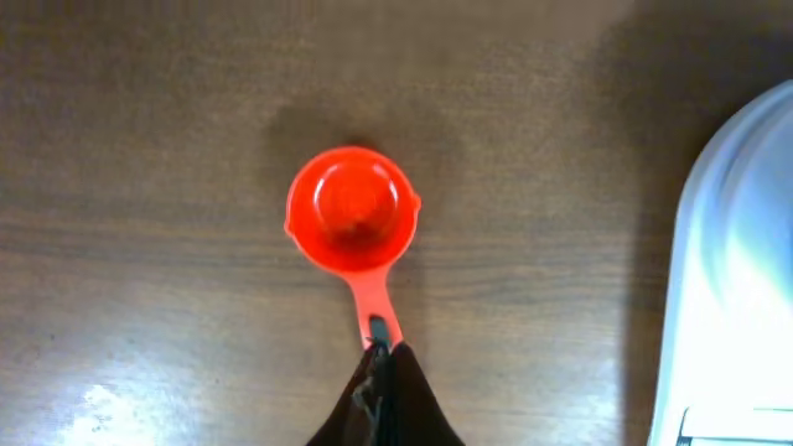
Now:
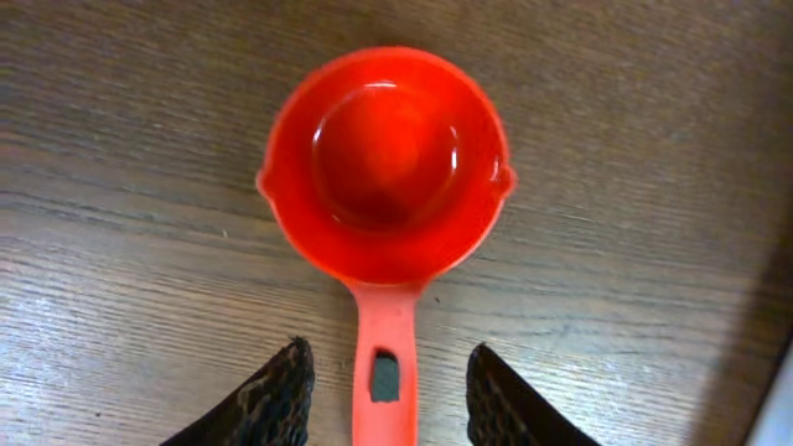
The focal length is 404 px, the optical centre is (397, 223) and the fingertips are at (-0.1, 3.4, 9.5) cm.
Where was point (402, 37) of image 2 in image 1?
[357, 128]
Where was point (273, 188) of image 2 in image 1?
[293, 229]
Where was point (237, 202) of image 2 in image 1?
[281, 240]
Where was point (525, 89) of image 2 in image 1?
[435, 142]
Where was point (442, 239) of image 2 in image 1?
[395, 241]
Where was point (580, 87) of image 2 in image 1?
[469, 133]
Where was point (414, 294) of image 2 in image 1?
[382, 273]
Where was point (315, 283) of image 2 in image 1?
[330, 281]
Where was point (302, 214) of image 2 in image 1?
[312, 241]
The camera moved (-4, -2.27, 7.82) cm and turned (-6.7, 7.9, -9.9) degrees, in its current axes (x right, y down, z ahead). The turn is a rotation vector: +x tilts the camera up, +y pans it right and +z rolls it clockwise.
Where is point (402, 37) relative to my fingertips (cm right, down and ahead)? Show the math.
Match in image 1: (357, 128)
Lens distortion: small
Corrected for the turn = (357, 128) rotated by (6.7, -7.9, 9.9) degrees = (320, 63)
Shift in x = 320 - 402 = -82 px
Pixels from centre = 320 - 397 = -77 px
Depth = (focal length × move right - pixels from centre × move ahead) / shift = (404 × (-4) - (-77) × 7.82) / (-82) = (-1616 - (-602.14)) / (-82) = -1013.86 / (-82) = 12.4 cm
Right of the camera = (x - centre x) × depth / focal length = (402 - 397) × 12.4 / 404 = 0.2 cm
Down from the camera = (y - centre y) × depth / focal length = (37 - 223) × 12.4 / 404 = -5.7 cm
From the fingertips = (right, down, depth) - fingertips = (0.2, -5.7, 12.4) - (-0.1, 3.4, 9.5) = (0.3, -9.1, 2.9) cm
If I closed now, would that point be between the fingertips? no
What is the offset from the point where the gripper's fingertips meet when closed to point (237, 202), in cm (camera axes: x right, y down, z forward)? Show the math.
Match in image 1: (281, 240)
Lens distortion: small
Corrected for the turn = (281, 240) rotated by (6.7, -7.9, 9.9) degrees = (220, 166)
Shift in y = 166 - 202 = -36 px
Pixels from centre = 166 - 223 = -57 px
Depth = (focal length × move down - pixels from centre × move ahead) / shift = (404 × (-2.27) - (-57) × 7.82) / (-36) = (-917.08 - (-445.74)) / (-36) = -471.34 / (-36) = 13.1 cm
Right of the camera = (x - centre x) × depth / focal length = (237 - 397) × 13.1 / 404 = -5.2 cm
Down from the camera = (y - centre y) × depth / focal length = (202 - 223) × 13.1 / 404 = -0.7 cm
From the fingertips = (right, down, depth) - fingertips = (-5.2, -0.7, 13.1) - (-0.1, 3.4, 9.5) = (-5.1, -4.1, 3.6) cm
If I closed now, would that point be between the fingertips? no
